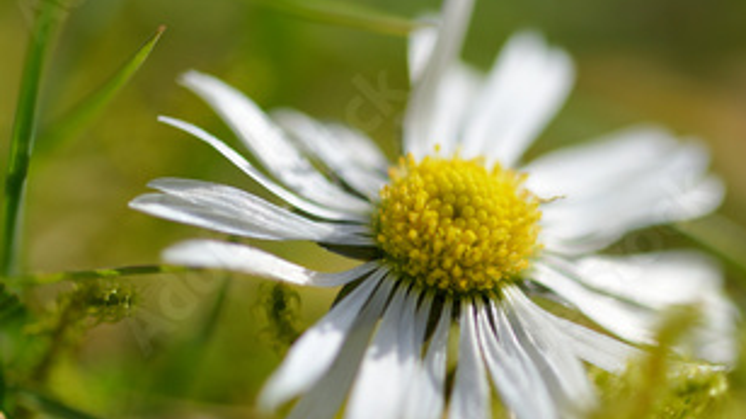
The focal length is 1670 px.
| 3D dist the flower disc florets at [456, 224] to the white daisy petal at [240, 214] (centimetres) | 1 |
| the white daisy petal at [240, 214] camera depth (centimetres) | 6 |
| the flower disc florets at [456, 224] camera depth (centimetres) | 7 |
